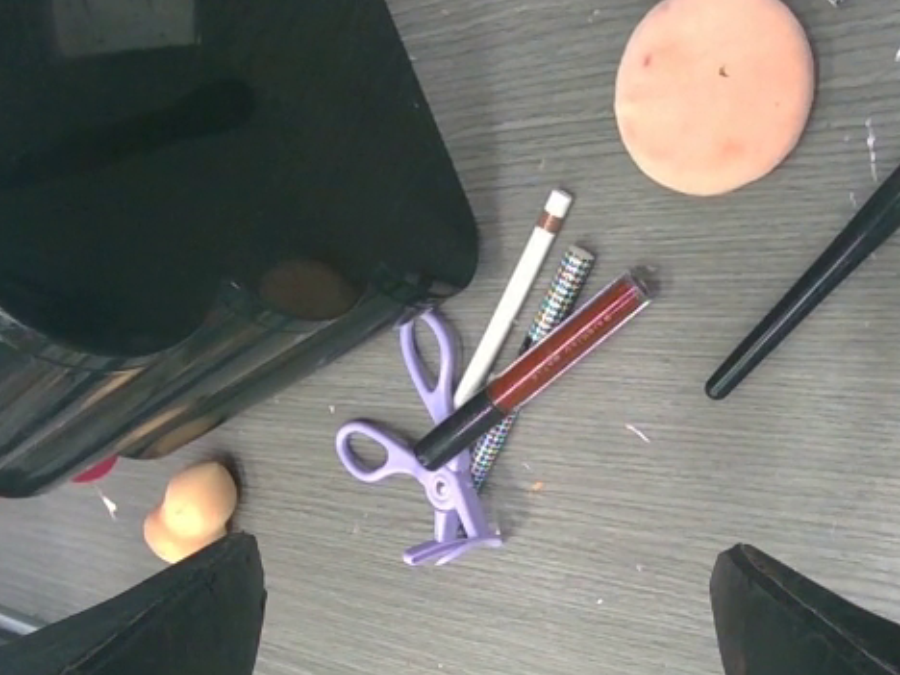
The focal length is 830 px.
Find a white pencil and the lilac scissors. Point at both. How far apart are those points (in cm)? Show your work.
White pencil: pixel (560, 200), depth ≈ 28.1 cm
Lilac scissors: pixel (462, 531), depth ≈ 33.3 cm
Offset across the image ≈ 12.1 cm
Depth offset = 33.3 - 28.1 = 5.2 cm
Distance = √(offset across the image² + depth offset²) = √(12.1² + 5.2²) = 13.2 cm
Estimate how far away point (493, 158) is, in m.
0.295
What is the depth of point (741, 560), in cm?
13.5
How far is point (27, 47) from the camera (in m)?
0.159
